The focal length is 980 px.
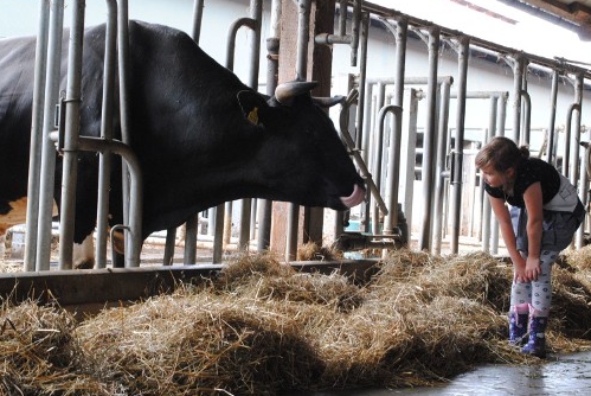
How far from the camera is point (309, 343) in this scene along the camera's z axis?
4.02m

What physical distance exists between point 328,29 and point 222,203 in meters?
1.59

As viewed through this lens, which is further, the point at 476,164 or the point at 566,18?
the point at 566,18

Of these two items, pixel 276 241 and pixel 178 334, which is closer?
pixel 178 334

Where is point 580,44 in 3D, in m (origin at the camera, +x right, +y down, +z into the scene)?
(6.23, -3.35, 21.44)

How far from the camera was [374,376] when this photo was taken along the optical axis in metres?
4.00

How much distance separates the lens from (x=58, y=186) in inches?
230

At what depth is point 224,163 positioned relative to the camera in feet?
19.9

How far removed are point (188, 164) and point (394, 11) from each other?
2177mm

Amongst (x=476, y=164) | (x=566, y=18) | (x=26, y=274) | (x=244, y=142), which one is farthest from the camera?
(x=566, y=18)

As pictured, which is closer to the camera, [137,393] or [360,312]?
[137,393]

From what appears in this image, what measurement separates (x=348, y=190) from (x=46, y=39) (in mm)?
2112

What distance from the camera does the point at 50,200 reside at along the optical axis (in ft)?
15.5

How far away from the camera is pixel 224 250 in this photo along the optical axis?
8.61m

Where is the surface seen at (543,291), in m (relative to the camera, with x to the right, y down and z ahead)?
(1.29, 0.48, 5.11)

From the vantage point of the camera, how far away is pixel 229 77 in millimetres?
6049

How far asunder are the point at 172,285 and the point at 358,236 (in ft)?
7.75

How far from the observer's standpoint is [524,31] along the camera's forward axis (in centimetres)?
2016

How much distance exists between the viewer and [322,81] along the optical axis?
696 cm

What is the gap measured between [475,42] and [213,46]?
7.45 m

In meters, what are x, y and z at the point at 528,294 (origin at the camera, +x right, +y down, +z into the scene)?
(1.24, 0.51, 5.21)

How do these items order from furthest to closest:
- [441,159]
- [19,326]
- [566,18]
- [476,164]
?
[566,18], [441,159], [476,164], [19,326]

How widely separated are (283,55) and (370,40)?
472 inches
